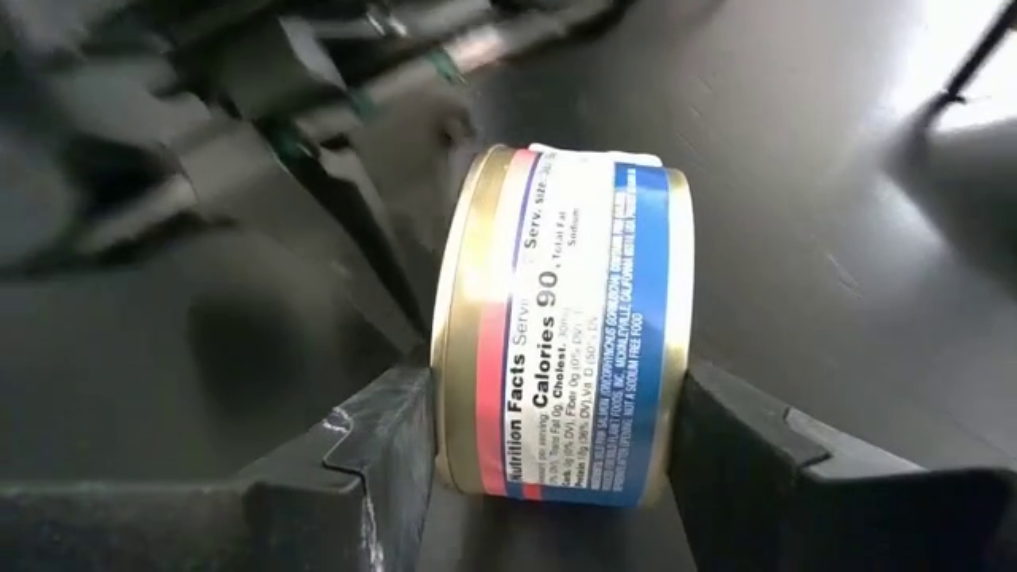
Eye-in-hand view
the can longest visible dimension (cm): 7.1
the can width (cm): 4.5
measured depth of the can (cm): 9.0
